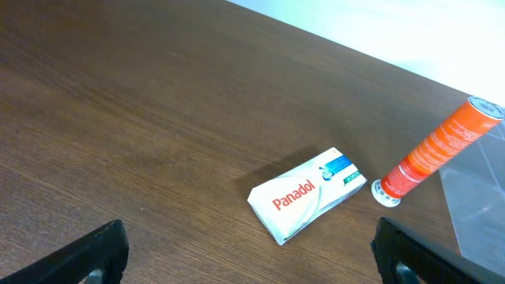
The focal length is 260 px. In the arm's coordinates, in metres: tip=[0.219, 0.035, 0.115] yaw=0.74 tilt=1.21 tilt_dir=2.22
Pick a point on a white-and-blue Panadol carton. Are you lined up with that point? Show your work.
White-and-blue Panadol carton: at (289, 200)
Going straight down, the gripper lands: below the image
Error right in the image ≈ 0.059 m
Error up in the image ≈ 0.077 m
Image right, in the arm's axes = (cos(yaw), sin(yaw)) = (cos(0.74), sin(0.74)) = (0.738, 0.674)
Image up, in the arm's axes = (-sin(yaw), cos(yaw)) = (-0.674, 0.738)
Move = error right × image right + error up × image up = 0.059 × (0.738, 0.674) + 0.077 × (-0.674, 0.738) = (-0.008, 0.097) m
New position = tip + move = (0.219, 0.035) + (-0.008, 0.097) = (0.211, 0.132) m
Length of the move = √((-0.008)² + 0.097²) = 0.097 m
Lined up (within 0.02 m)? 0.097 ≥ 0.02, so no
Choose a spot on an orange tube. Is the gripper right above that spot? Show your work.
Orange tube: at (477, 115)
Going straight down, the gripper lands: below the image
Error right in the image ≈ 0.180 m
Error up in the image ≈ 0.109 m
Image right, in the arm's axes = (cos(yaw), sin(yaw)) = (cos(0.74), sin(0.74)) = (0.738, 0.674)
Image up, in the arm's axes = (-sin(yaw), cos(yaw)) = (-0.674, 0.738)
Move = error right × image right + error up × image up = 0.180 × (0.738, 0.674) + 0.109 × (-0.674, 0.738) = (0.059, 0.202) m
New position = tip + move = (0.219, 0.035) + (0.059, 0.202) = (0.278, 0.237) m
Length of the move = √(0.059² + 0.202²) = 0.210 m
Lined up (within 0.02 m)? 0.210 ≥ 0.02, so no
